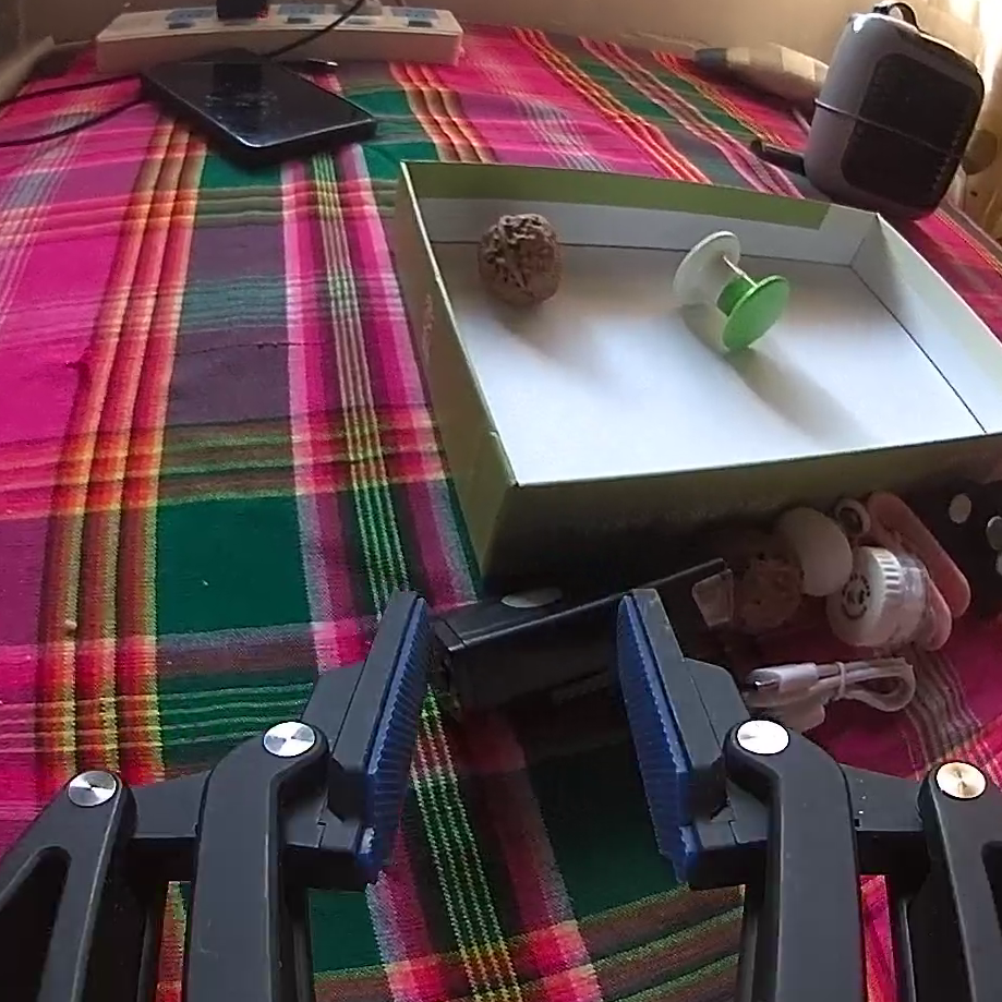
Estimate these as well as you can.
How wide is the brown wrinkled walnut seen at 519,251 from the gripper's point of view, in cm?
Answer: 2.8 cm
Tell me the distance from the camera to the power strip seen at 391,35. (Unit: cm)
Answer: 38.2 cm
the depth at the phone, in cm?
Answer: 28.7 cm
Roughly how far is the power strip seen at 391,35 from the brown wrinkled walnut seen at 519,251 in the actual scene, in cm?
Answer: 27.8 cm
